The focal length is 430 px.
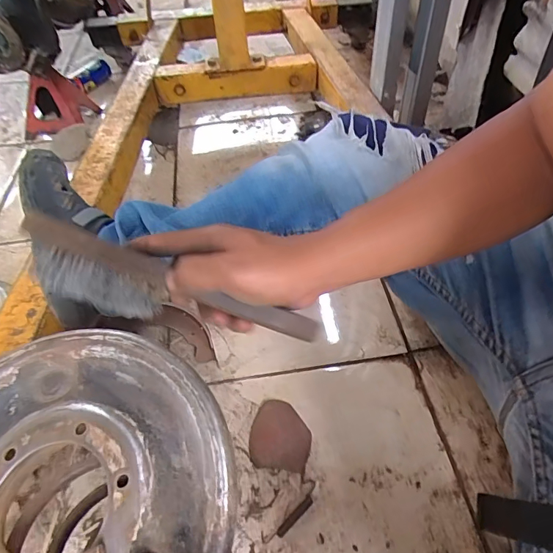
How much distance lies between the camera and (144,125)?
980 millimetres

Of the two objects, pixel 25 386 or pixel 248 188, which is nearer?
pixel 25 386

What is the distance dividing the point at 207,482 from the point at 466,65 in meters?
1.162

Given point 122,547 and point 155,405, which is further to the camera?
point 155,405

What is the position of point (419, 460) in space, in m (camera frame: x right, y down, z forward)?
(0.202, 0.259, 0.604)

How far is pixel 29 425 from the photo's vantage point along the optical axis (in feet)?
1.137

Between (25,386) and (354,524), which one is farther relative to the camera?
(354,524)

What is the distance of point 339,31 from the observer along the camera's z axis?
152.7 cm

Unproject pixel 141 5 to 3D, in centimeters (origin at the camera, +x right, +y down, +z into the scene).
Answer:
(-54.6, -110.1, 173.2)

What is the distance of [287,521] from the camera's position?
1.820 feet

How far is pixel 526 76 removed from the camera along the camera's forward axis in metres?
0.880

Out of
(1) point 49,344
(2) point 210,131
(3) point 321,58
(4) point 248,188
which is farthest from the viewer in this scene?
(2) point 210,131

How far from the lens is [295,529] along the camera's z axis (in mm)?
552

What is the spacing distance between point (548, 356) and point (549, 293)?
60mm

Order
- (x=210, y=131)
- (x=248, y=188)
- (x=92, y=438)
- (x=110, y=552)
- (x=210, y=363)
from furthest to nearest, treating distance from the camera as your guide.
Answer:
(x=210, y=131)
(x=210, y=363)
(x=248, y=188)
(x=92, y=438)
(x=110, y=552)

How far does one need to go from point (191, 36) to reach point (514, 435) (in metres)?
1.360

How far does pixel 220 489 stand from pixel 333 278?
16.8 centimetres

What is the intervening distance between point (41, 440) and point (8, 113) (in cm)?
123.0

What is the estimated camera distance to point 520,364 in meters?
0.338

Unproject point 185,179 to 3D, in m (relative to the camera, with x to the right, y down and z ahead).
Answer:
(-0.222, -0.239, 1.052)

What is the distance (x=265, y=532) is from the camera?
21.73 inches

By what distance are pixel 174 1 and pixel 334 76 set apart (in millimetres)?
1152

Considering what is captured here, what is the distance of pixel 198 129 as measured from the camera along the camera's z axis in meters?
1.190
